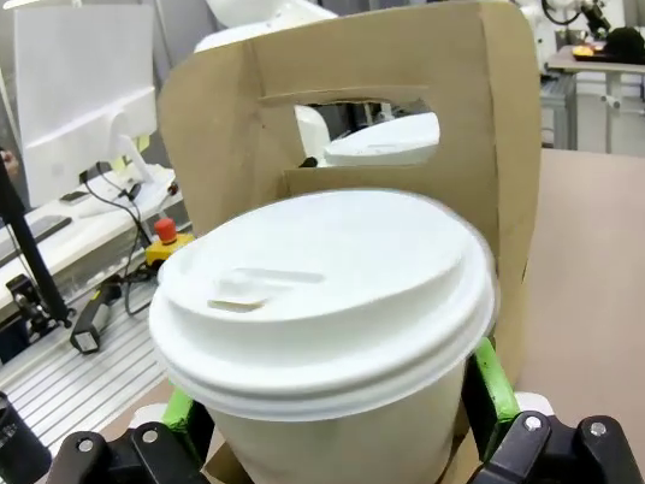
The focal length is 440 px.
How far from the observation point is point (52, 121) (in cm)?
69.3

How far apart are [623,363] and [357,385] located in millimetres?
274

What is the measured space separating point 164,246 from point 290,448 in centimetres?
77.8

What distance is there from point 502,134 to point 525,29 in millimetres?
36

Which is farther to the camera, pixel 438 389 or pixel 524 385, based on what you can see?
pixel 524 385

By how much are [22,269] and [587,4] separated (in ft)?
7.208

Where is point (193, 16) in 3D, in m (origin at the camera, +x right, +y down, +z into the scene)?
(-1.087, -1.896, 3.244)

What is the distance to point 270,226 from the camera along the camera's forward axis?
0.117 m

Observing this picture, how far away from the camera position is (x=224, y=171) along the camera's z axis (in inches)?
6.08

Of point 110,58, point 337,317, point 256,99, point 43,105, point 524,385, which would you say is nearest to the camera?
point 337,317

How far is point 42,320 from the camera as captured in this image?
672mm

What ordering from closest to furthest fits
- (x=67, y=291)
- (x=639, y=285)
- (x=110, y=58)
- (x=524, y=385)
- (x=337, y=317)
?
(x=337, y=317) < (x=524, y=385) < (x=639, y=285) < (x=67, y=291) < (x=110, y=58)

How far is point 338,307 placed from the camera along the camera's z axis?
0.240 ft

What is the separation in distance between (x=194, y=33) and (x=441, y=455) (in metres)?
3.842

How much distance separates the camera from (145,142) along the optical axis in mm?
1163

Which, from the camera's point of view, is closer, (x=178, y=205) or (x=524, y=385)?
(x=524, y=385)

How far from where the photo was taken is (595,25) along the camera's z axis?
1508 mm

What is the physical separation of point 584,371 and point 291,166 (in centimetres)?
23.6

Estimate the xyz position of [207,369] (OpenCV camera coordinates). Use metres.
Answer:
(-0.021, 0.024, 0.078)

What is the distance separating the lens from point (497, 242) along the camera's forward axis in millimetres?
139

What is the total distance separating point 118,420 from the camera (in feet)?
0.967

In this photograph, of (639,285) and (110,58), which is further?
(110,58)

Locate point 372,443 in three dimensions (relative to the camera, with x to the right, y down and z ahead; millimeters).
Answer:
(10, 42, 85)
